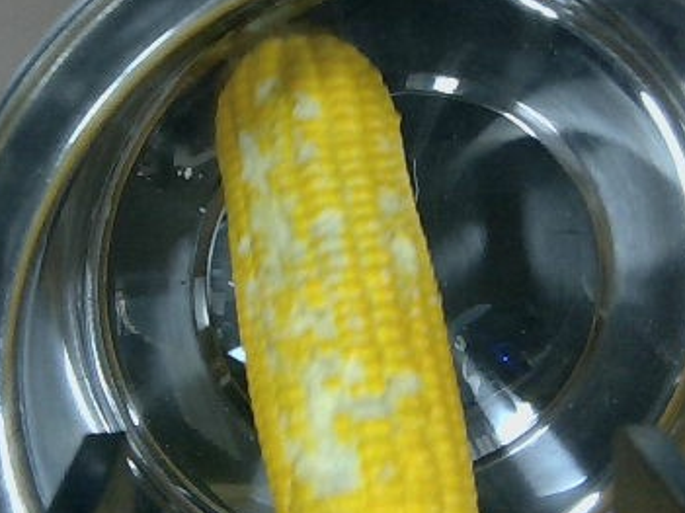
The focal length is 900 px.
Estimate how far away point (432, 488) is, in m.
0.207
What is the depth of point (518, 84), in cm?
27.5
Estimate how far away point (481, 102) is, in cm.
28.1
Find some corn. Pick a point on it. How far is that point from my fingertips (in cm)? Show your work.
Where the fingertips would meet: at (366, 460), depth ≈ 16.0 cm
Corn: at (354, 391), depth ≈ 21.0 cm
Ahead = object depth - fingertip depth = 21.0 - 16.0 = 5.0 cm
Right of the fingertips ≈ 0.1 cm
Down from the fingertips ≈ 0.2 cm
Total distance = √(ahead² + right² + down²) = √(5.0² + 0.1² + 0.2²) = 5.0 cm
